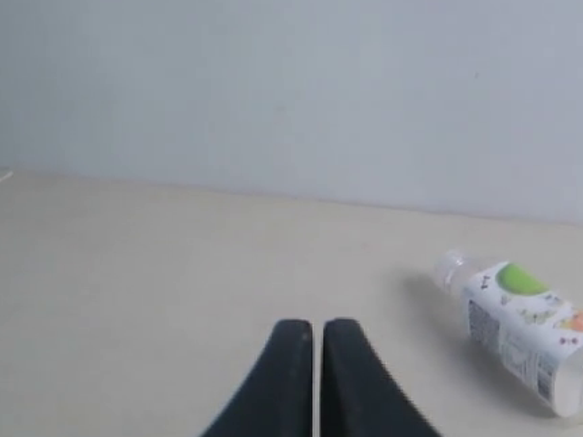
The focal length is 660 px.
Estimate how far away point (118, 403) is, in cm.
58.9
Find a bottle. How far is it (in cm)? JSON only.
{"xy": [530, 333], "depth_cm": 49.6}
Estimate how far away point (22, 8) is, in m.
0.85
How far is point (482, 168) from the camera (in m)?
0.70
